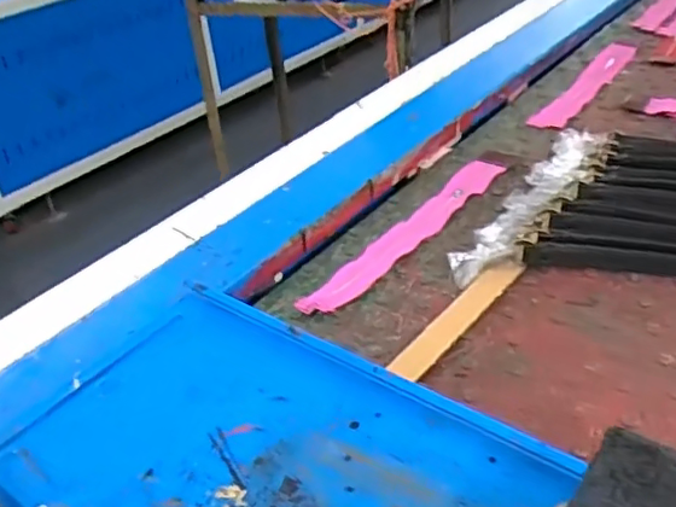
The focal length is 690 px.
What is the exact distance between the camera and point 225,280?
533 millimetres

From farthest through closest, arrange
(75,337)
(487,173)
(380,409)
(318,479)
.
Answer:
1. (487,173)
2. (75,337)
3. (380,409)
4. (318,479)

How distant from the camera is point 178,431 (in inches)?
15.97

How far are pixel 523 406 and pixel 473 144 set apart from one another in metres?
0.37

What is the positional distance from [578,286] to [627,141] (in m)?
0.23

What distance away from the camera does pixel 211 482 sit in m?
0.38

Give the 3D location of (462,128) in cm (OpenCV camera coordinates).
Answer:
(13.7, -13.7, 75.4)

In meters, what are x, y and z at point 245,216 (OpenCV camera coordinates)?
(-0.081, -0.032, 0.602)

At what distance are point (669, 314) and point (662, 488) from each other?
245mm

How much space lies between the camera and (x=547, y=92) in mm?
834

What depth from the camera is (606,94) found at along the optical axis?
0.80 meters

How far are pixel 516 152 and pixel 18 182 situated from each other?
2.19 m

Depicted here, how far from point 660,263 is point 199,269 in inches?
14.00

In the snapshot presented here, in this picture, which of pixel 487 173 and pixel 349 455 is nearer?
pixel 349 455

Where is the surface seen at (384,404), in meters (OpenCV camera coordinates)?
(0.028, 0.090, 0.412)

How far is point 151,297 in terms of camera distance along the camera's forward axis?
0.51 metres

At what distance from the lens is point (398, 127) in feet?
2.42

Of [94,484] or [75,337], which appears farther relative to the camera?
[75,337]

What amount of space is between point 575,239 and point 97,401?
1.215ft

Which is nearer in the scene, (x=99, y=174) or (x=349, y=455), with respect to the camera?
(x=349, y=455)

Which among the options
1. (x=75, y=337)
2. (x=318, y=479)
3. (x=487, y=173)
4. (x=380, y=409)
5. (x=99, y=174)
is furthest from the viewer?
(x=99, y=174)

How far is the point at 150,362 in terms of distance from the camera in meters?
0.46

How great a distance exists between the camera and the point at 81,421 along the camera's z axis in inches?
16.45
